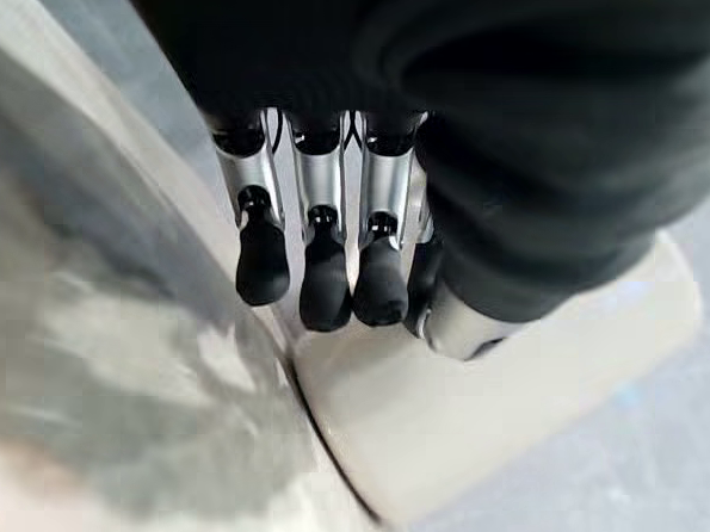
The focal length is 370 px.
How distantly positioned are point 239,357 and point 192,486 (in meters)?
0.061

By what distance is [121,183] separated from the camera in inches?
4.52

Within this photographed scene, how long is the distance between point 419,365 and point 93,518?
13.8 cm

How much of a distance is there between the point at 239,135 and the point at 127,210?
0.125ft

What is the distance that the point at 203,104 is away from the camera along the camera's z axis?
0.083 m

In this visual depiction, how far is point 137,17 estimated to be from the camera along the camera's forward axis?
249 mm

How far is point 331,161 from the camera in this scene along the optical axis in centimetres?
13.3

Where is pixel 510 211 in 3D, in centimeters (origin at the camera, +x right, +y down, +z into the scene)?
(2.5, -0.9, 6.2)

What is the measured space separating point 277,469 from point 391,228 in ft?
0.290

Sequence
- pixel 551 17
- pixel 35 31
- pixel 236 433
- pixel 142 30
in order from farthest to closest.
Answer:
pixel 142 30 → pixel 35 31 → pixel 236 433 → pixel 551 17

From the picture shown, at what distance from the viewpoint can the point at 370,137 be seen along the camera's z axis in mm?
119

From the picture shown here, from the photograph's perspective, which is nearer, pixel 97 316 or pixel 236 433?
pixel 97 316

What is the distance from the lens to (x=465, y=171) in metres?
0.064

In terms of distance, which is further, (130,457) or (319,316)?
(319,316)

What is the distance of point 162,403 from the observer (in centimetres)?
6.6

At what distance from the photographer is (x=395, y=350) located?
16.9 centimetres

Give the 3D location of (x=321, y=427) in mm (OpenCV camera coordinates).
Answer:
(-15, 72, 162)

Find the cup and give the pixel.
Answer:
[494,404]
